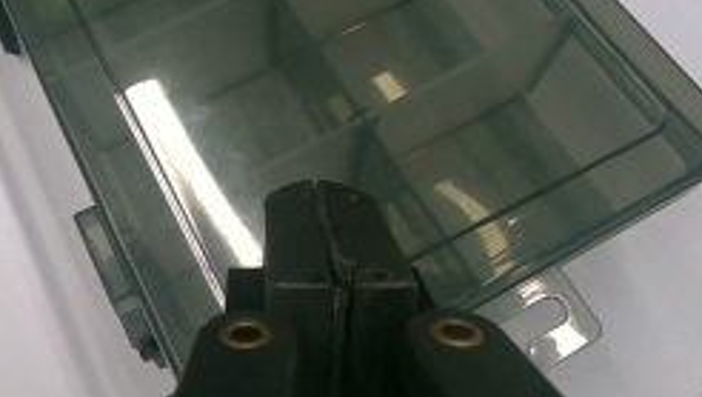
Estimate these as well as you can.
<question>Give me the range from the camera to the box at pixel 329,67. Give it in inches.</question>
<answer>Estimated at 7.9 in.</answer>
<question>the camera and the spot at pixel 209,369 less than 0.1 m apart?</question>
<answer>Yep.</answer>
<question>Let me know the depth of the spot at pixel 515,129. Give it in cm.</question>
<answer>Roughly 19.8 cm from the viewpoint.</answer>
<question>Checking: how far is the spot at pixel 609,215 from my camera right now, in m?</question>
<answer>The camera is 0.143 m from the spot at pixel 609,215.</answer>
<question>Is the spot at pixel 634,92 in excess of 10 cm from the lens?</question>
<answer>Yep.</answer>
